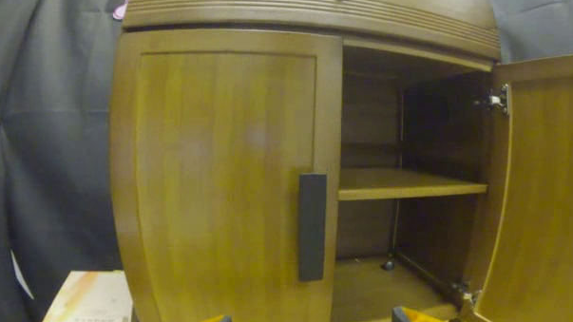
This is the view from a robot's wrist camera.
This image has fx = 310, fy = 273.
How far away does the dark vertical handle @ (312, 227) sit from the point where this was shot, in centimetres?
Looks like 35.6 centimeters.
Which is nearer to us in this shot, the surface at (464, 286) or the brown wooden shoe cabinet @ (311, 2)?
That would be the brown wooden shoe cabinet @ (311, 2).
Which is nearest the camera out of the surface at (120, 9) and the surface at (196, 169)?
Looks like the surface at (196, 169).
What's the camera's distance to the surface at (96, 29), in centimetres?
77.8 centimeters from the camera.
Give the depth of the surface at (288, 286) relative to the camera. I need it in centimetres.
39.7 centimeters, roughly.
Tell me the distance between the camera and the surface at (132, 153). I need it in centimetres.
Close to 33.9 centimeters.
depth of the surface at (137, 224)
I need it in centimetres.
About 34.8 centimeters from the camera.
Report the point-to-point distance between the brown wooden shoe cabinet @ (311, 2) and the surface at (132, 153). I need it in centimetres.
I'd say 31.9 centimeters.
